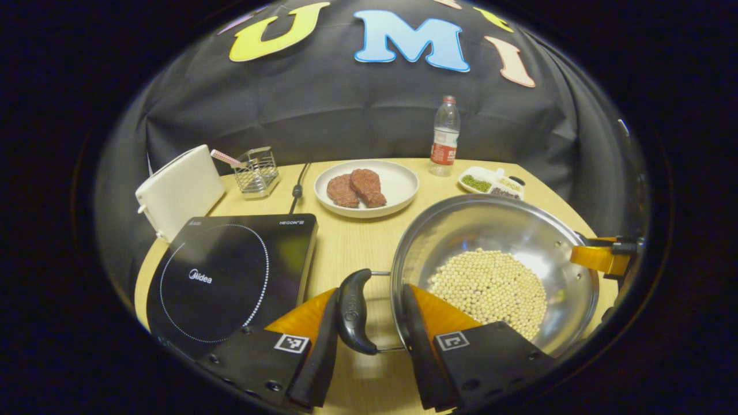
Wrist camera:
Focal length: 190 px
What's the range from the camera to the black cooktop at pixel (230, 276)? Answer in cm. 15.0 centimetres.
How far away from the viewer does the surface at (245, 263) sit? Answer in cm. 16.8 centimetres.
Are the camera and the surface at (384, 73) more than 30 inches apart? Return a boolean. False
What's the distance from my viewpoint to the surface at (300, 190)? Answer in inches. 13.6 inches.
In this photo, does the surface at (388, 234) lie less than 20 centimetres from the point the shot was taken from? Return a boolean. False
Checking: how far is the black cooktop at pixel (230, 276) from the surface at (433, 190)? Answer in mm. 402 millimetres.
